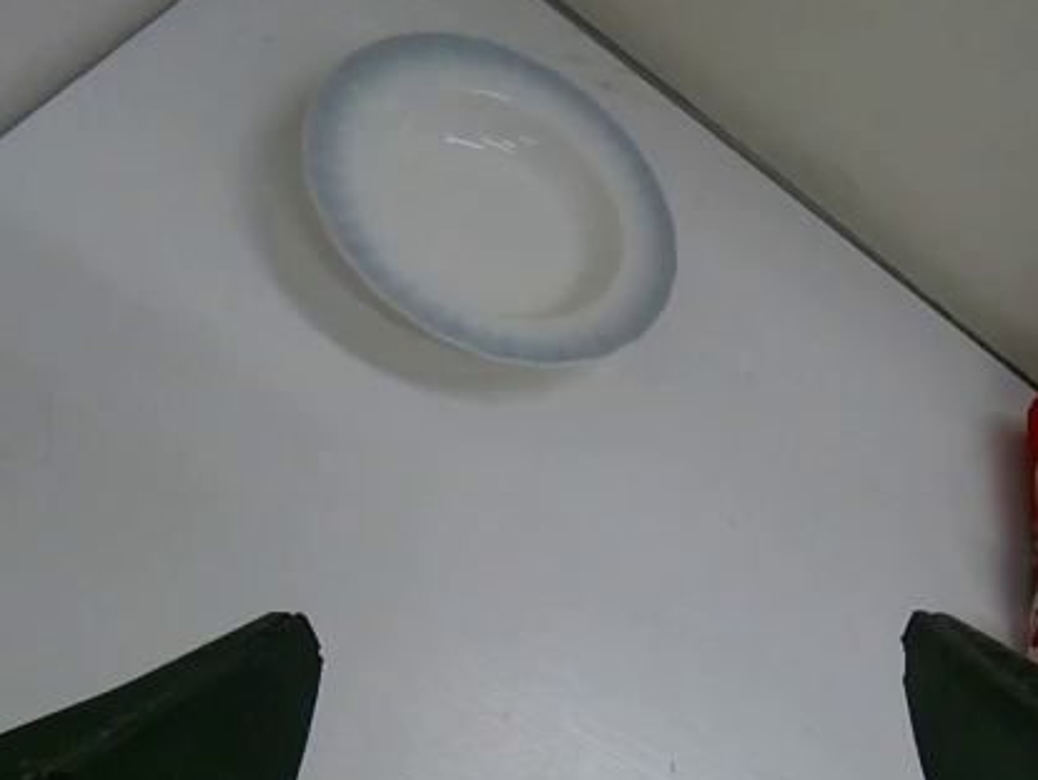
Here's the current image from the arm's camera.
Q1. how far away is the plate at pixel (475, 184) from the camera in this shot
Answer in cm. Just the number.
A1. 54.6

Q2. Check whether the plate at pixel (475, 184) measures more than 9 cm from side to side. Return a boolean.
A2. True

